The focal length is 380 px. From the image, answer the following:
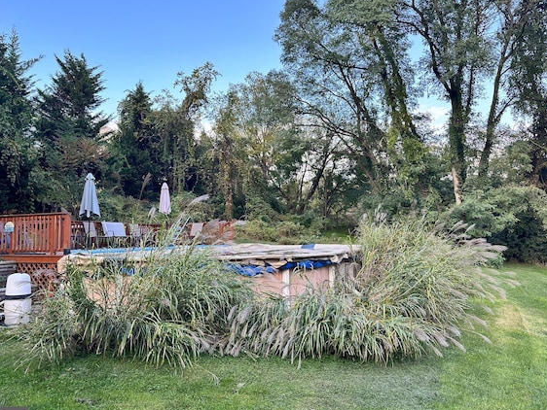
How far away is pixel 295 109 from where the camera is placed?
16752 millimetres

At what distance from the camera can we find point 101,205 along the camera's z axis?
13.6 meters

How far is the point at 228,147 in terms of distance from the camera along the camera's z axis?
18.2 metres

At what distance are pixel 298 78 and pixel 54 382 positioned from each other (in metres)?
15.1

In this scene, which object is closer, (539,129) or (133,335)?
(133,335)

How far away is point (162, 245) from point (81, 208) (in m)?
6.06

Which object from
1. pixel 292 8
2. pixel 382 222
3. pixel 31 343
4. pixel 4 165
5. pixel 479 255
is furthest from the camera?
pixel 292 8

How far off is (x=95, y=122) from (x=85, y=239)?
1160 centimetres

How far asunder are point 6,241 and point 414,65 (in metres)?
14.6

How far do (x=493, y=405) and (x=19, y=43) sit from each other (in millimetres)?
14900

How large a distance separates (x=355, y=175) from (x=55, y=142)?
1363cm

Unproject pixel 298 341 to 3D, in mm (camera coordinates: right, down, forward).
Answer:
(260, 1437, 4039)

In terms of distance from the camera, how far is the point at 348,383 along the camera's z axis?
3.46 m

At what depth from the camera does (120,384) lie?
3.26 metres

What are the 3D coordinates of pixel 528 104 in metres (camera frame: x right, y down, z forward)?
(9.40, -3.72, 14.19)

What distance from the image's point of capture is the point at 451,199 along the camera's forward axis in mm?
14346

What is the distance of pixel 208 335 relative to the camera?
409 centimetres

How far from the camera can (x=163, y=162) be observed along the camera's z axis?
19.2 m

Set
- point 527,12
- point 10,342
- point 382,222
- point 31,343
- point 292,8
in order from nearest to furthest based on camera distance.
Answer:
point 31,343 → point 10,342 → point 382,222 → point 527,12 → point 292,8

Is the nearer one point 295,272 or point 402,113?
point 295,272

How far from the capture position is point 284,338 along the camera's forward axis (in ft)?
13.4

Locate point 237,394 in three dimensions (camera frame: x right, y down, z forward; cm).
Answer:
(-29, 156, 314)

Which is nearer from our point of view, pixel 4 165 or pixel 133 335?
pixel 133 335
